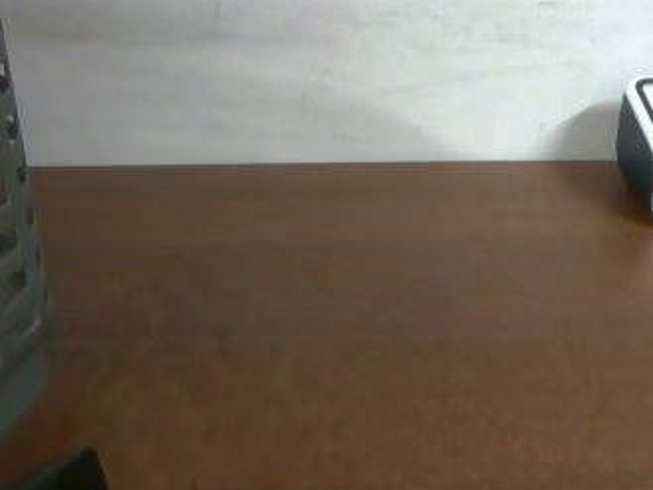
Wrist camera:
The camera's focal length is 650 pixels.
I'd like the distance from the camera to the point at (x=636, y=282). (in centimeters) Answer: ~41.8 cm
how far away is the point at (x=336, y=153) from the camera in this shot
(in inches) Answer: ~24.8 in
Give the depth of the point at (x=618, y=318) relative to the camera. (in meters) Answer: ~0.387 m
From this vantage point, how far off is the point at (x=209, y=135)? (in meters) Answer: ~0.635 m
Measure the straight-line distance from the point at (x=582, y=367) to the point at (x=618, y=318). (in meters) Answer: ~0.059 m
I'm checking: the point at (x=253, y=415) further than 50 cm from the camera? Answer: no
